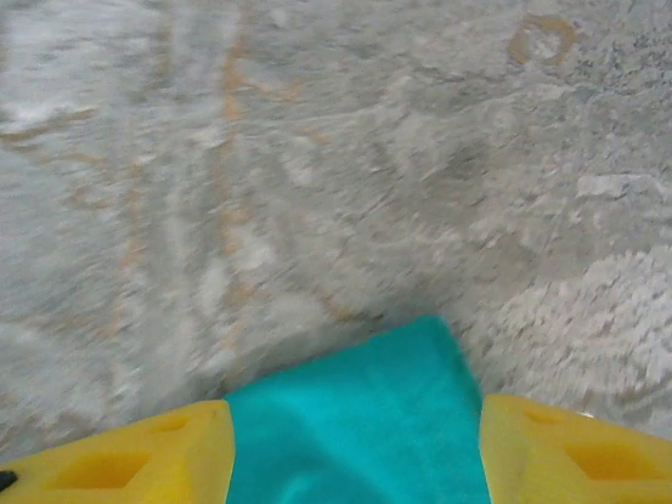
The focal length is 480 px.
Operator: 50 millimeters — is the surface at (418,91) closer than that to the camera?
Robot: No
Operator: How far away does the surface at (66,241) sit from the point where this was shot?
Robot: 138 millimeters
Operator: what depth is the surface at (317,391) at
Robot: 127 millimeters
